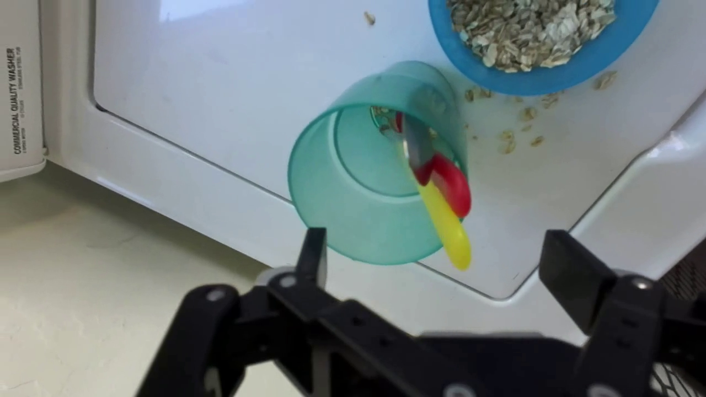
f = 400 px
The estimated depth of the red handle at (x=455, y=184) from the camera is 17 cm.
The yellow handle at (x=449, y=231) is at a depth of 17 cm.
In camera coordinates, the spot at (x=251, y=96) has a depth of 34 cm.
